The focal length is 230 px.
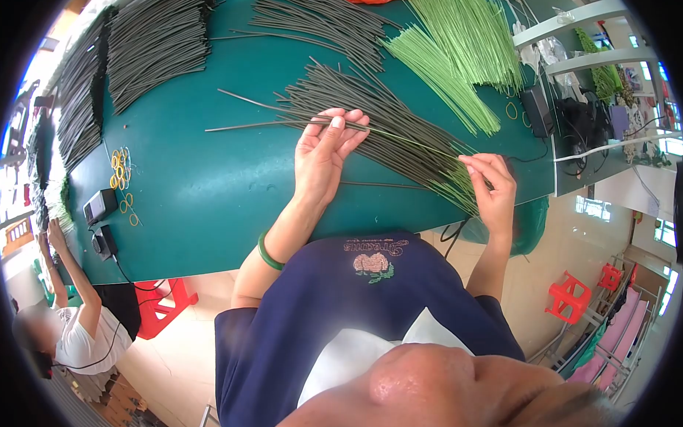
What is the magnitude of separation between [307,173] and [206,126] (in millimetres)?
223

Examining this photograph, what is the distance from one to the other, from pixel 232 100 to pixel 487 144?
1.666 feet

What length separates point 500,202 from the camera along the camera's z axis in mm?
271

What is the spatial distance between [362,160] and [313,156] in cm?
12.1

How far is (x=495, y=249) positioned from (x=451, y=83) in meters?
0.32

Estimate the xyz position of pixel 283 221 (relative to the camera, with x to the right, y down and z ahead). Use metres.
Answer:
(-0.084, 0.011, 0.321)

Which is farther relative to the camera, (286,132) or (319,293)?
(286,132)

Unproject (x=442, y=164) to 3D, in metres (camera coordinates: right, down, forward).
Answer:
(0.180, -0.087, 0.368)

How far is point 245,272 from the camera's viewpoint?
0.34m

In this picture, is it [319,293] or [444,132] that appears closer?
[319,293]

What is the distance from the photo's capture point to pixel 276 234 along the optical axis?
32.6cm

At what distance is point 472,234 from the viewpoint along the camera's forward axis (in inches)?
27.11

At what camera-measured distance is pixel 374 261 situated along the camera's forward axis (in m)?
0.28

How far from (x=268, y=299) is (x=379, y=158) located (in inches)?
11.16

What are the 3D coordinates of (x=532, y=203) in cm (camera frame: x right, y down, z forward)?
(69.2, -3.6, 60.7)

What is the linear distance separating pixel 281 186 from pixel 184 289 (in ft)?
3.49

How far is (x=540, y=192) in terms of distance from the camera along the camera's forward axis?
16.66 inches

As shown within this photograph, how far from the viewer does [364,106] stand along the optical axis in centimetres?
34.0

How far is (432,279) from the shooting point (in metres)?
0.26

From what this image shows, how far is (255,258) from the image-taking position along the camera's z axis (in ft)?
1.13
